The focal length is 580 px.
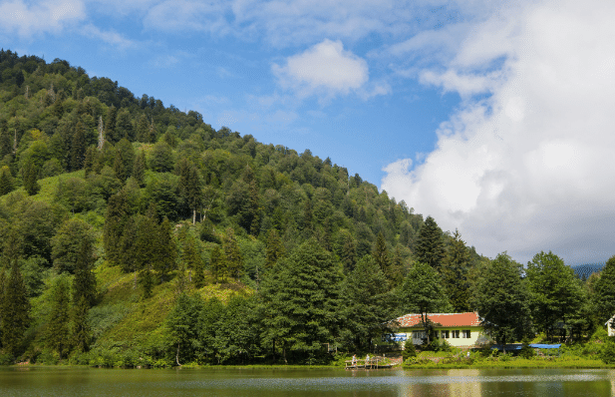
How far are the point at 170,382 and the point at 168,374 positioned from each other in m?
14.5

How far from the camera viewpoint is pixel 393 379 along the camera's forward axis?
5870 cm

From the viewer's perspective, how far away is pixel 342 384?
52771 millimetres

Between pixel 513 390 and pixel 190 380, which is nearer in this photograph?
pixel 513 390

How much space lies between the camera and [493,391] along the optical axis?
4487cm

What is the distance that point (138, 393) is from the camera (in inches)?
1778

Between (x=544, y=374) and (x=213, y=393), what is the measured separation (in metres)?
37.9

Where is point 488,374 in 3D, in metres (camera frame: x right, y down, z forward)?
(20.17, 19.70, 64.61)

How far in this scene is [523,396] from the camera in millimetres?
41132

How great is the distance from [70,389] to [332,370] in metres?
36.5

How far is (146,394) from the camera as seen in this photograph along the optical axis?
44.4 m

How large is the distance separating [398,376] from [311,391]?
20.5 m

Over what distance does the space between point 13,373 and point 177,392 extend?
4249cm

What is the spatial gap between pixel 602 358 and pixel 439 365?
67.7 ft

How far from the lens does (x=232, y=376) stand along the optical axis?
65.4m

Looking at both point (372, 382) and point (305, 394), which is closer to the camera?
point (305, 394)

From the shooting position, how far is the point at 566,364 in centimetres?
7479

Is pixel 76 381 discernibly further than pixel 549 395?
Yes

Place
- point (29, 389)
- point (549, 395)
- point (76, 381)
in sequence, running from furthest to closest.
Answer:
point (76, 381)
point (29, 389)
point (549, 395)

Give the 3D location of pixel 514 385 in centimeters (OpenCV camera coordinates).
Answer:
(1773, 1609, 4976)

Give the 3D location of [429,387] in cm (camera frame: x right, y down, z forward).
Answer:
(1027, 1607, 4880)

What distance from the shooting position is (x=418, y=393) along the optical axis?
144 ft

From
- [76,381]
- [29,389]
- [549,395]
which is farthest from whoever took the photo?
[76,381]
